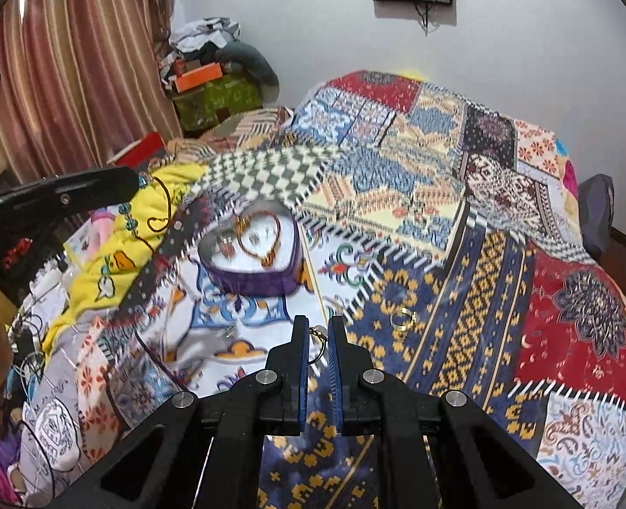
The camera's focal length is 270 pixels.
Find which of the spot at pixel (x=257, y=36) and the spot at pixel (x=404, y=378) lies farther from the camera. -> the spot at pixel (x=257, y=36)
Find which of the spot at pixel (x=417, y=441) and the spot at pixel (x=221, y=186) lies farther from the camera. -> the spot at pixel (x=221, y=186)
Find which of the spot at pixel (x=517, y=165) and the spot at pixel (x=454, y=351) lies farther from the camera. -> the spot at pixel (x=517, y=165)
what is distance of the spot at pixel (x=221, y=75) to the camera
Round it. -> about 124 cm
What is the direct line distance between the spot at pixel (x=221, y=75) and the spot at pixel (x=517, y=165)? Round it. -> about 152 cm
